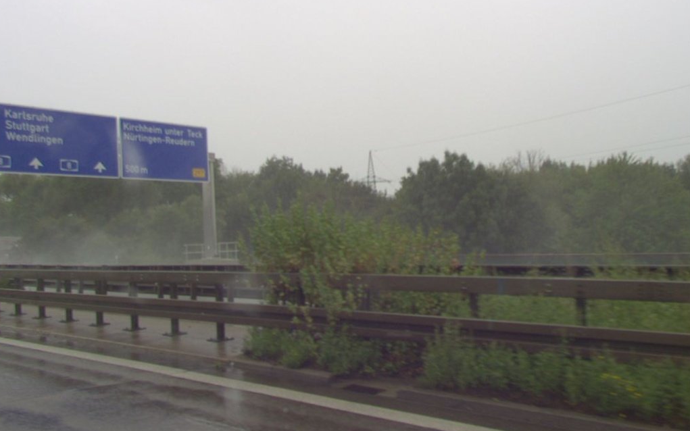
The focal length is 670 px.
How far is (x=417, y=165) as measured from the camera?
54.8 meters

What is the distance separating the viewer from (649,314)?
21.2ft

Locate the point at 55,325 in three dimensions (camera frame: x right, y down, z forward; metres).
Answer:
(-5.83, 2.18, 13.77)

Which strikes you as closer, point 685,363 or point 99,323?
point 685,363

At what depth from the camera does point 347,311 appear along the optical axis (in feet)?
26.5

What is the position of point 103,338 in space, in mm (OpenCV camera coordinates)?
(-4152, 2073, 11717)

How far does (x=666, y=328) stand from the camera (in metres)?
6.11

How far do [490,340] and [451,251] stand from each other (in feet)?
9.12

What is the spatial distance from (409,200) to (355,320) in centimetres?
4524

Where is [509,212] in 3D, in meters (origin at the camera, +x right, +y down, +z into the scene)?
(13.14, -0.24, 53.24)

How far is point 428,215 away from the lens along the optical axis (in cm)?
5079

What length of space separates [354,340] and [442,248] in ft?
6.01

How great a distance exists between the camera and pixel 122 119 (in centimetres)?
4312

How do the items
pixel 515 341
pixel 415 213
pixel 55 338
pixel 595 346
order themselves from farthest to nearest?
pixel 415 213 > pixel 55 338 > pixel 515 341 > pixel 595 346

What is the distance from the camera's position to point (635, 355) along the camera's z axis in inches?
227

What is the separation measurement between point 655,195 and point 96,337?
43.1m

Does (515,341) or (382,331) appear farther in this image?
(382,331)

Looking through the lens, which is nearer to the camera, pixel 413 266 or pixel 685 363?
pixel 685 363

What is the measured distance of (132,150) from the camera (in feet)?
143

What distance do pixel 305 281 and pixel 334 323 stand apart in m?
0.76

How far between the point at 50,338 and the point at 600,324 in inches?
397

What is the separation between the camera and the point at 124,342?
1101cm

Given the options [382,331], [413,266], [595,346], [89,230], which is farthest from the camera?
[89,230]
